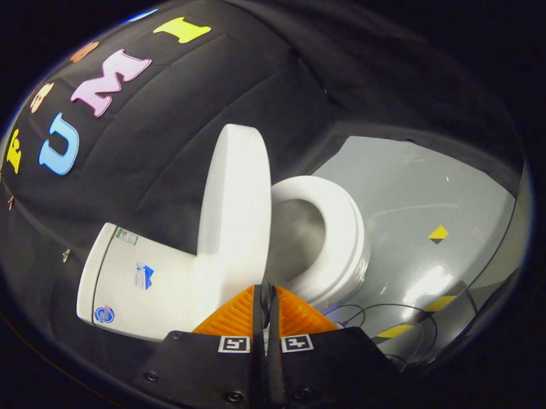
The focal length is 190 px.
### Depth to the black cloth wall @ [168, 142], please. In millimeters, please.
643 mm

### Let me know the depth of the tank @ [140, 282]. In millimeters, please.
316 mm

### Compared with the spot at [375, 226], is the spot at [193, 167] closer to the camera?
No

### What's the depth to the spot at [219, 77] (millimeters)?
553 mm

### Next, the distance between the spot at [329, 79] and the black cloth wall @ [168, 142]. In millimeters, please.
784 mm

